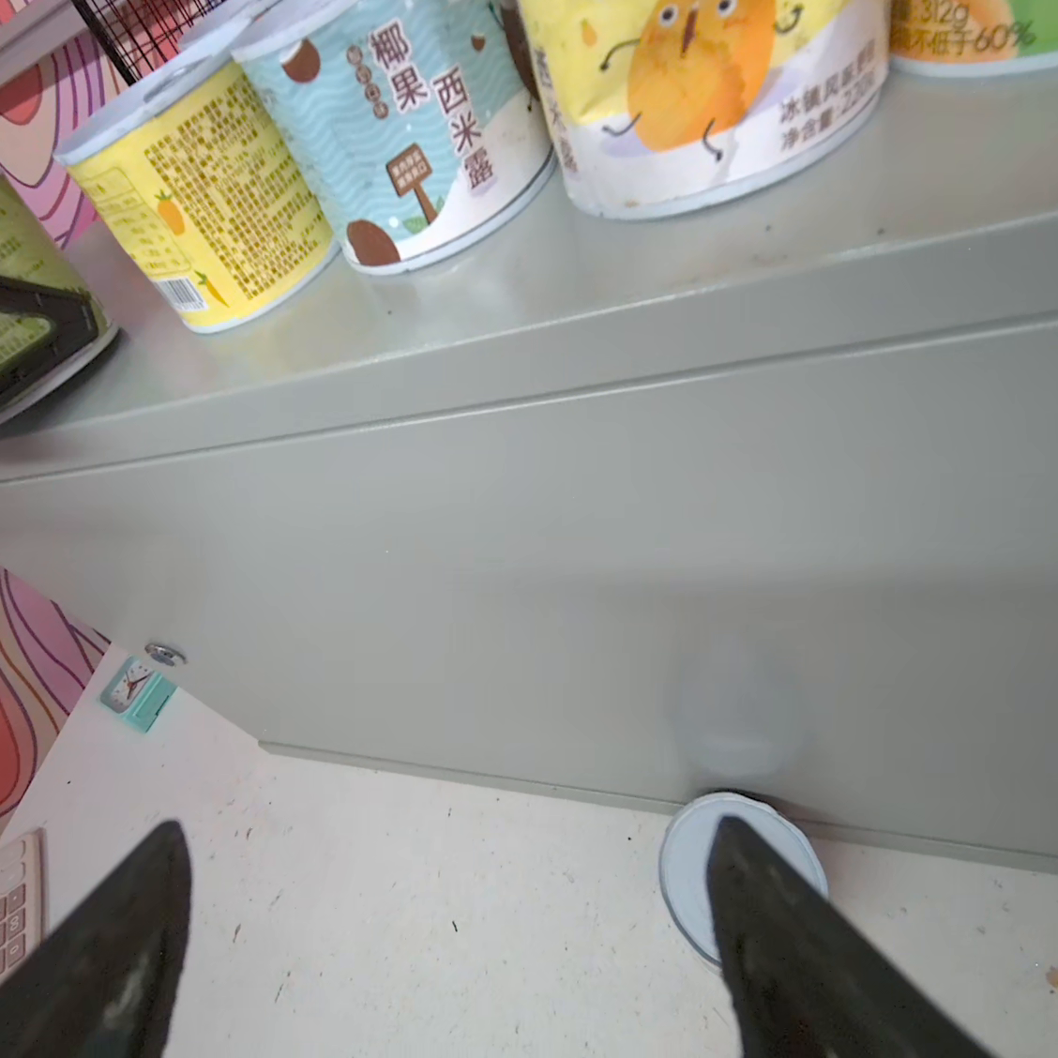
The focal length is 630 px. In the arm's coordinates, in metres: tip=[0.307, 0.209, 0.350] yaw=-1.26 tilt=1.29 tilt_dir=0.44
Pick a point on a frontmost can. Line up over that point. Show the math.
Frontmost can: at (377, 63)
Going straight down, the gripper lands: below the image
Error right in the image: about 0.016 m
Error up in the image: about 0.143 m
Image right, in the arm's axes = (cos(yaw), sin(yaw)) = (cos(-1.26), sin(-1.26)) = (0.306, -0.952)
Image up, in the arm's axes = (-sin(yaw), cos(yaw)) = (0.952, 0.306)
Move = error right * image right + error up * image up = 0.016 * (0.306, -0.952) + 0.143 * (0.952, 0.306) = (0.141, 0.029) m
New position = tip + move = (0.307, 0.209) + (0.141, 0.029) = (0.448, 0.238) m
Distance to move = sqrt(0.141^2 + 0.029^2) = 0.144 m
Lined up before moving (within 0.02 m)? 0.144 >= 0.02, so no
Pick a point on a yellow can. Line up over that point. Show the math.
Yellow can: at (184, 169)
Going straight down, the gripper lands: below the image
Error right in the image: about -0.050 m
Error up in the image: about 0.163 m
Image right, in the arm's axes = (cos(yaw), sin(yaw)) = (cos(-1.26), sin(-1.26)) = (0.306, -0.952)
Image up, in the arm's axes = (-sin(yaw), cos(yaw)) = (0.952, 0.306)
Move = error right * image right + error up * image up = -0.050 * (0.306, -0.952) + 0.163 * (0.952, 0.306) = (0.140, 0.097) m
New position = tip + move = (0.307, 0.209) + (0.140, 0.097) = (0.447, 0.306) m
Distance to move = sqrt(0.140^2 + 0.097^2) = 0.170 m
Lined up before moving (within 0.02 m)? 0.170 >= 0.02, so no
